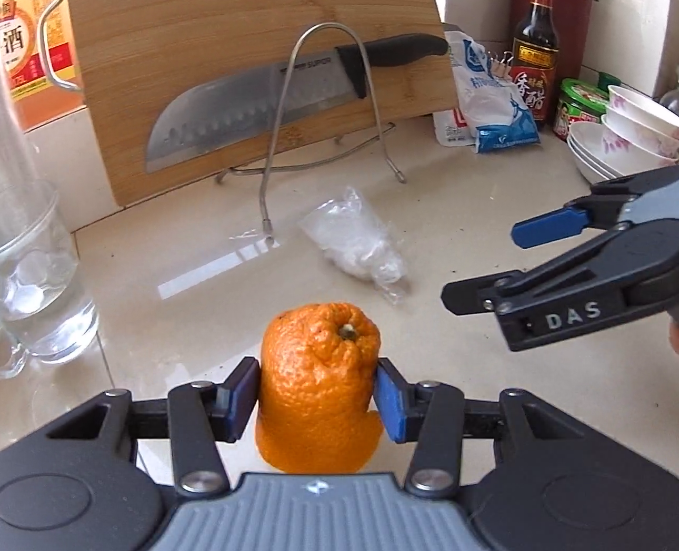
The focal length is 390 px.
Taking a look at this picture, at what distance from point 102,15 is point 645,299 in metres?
0.328

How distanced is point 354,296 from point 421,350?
5.8 centimetres

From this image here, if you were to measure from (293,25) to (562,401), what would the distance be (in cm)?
32.5

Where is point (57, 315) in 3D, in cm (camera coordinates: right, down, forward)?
(-16.7, 2.4, 18.9)

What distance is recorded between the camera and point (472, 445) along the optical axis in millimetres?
179

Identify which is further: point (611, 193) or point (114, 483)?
point (611, 193)

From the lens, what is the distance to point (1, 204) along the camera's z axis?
183mm

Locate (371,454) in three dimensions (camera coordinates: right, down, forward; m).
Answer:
(0.013, 0.069, 0.140)

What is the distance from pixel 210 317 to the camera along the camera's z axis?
23.9 cm

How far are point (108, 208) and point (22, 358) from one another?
0.574ft

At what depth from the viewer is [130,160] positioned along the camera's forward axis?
0.739 feet

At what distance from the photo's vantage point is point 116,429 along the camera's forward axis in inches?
2.76

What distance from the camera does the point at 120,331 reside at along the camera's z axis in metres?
0.226

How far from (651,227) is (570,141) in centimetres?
32.0

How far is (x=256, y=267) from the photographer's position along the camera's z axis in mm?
273

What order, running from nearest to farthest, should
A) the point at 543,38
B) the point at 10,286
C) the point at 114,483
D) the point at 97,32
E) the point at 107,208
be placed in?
1. the point at 114,483
2. the point at 10,286
3. the point at 97,32
4. the point at 107,208
5. the point at 543,38

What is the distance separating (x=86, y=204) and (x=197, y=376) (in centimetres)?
21.3

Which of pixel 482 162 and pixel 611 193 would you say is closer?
pixel 611 193

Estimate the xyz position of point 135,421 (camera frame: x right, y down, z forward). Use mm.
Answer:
(-50, 37, 83)

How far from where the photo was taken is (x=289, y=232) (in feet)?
0.996

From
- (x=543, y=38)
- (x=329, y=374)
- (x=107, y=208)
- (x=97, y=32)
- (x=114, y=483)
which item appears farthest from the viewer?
(x=543, y=38)

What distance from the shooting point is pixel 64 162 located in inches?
10.40

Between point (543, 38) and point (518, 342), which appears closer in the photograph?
point (518, 342)
